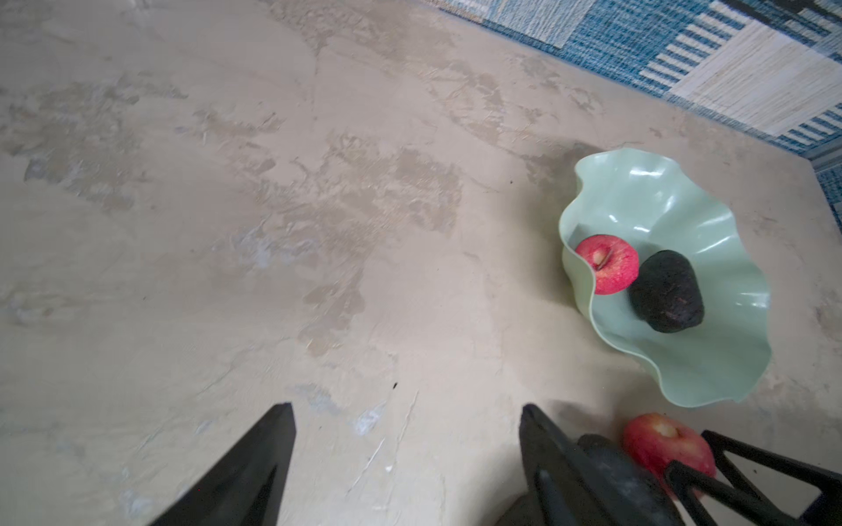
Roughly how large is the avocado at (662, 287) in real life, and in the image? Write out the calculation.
Actual span ≈ 7.5 cm
Edge pixels: (652, 254), (676, 331)
Span in the image = √((676 − 652)² + (331 − 254)²) = 81 px
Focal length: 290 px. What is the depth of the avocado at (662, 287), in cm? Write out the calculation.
Distance from the camera = focal length × actual span / span in the image = 290 × 7.5 / 81 = 26.9 cm
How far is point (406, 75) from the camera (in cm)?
34.2
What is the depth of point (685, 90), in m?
0.494
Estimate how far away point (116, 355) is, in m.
0.194
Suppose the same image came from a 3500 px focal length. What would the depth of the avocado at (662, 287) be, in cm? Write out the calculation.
Distance from the camera = focal length × actual span / span in the image = 3500 × 7.5 / 81 = 324.1 cm
